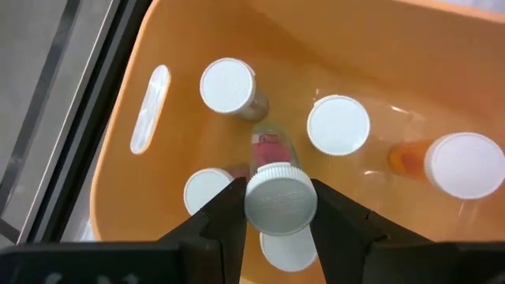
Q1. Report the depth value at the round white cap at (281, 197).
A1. Around 9.0 cm.

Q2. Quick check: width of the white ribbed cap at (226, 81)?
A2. Around 2.7 cm.

